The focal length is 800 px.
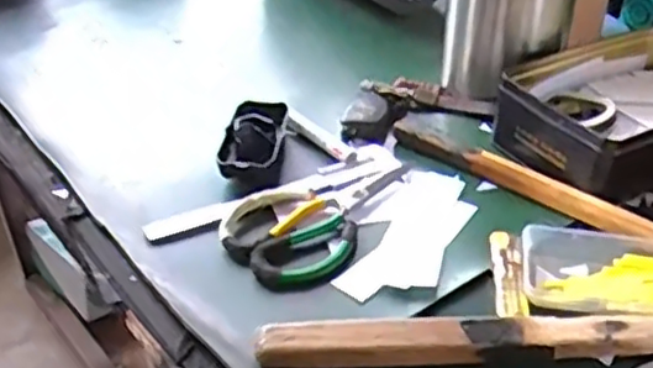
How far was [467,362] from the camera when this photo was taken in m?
0.53

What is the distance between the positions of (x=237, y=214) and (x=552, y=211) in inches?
10.35

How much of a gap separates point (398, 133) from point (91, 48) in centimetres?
39.6

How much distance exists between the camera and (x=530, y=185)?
0.69 meters

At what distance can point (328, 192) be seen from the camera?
68.5 cm

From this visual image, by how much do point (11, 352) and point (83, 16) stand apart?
85.0 centimetres

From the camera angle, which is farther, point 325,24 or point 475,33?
point 325,24

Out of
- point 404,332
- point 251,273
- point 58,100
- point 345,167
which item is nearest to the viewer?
point 404,332

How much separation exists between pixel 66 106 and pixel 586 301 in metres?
0.64

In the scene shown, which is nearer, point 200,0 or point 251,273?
point 251,273

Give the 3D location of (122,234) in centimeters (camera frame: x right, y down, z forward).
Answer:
(-16.6, 4.1, 65.1)

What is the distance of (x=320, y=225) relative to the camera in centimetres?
64.8

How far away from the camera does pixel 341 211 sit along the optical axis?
0.66m

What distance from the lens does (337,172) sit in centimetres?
71.2

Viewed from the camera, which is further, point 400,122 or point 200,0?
point 200,0

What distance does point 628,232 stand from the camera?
61.6 centimetres

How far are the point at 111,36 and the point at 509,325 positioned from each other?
2.046 ft

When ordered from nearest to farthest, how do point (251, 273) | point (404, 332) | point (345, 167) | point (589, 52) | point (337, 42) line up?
point (404, 332)
point (251, 273)
point (345, 167)
point (589, 52)
point (337, 42)

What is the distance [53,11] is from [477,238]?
0.67 metres

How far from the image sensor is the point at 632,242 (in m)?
0.62

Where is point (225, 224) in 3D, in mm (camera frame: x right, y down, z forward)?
(-83, 33, 653)

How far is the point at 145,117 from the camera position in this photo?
1017 millimetres

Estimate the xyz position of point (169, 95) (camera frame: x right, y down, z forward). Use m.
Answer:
(-0.200, -0.112, 1.027)
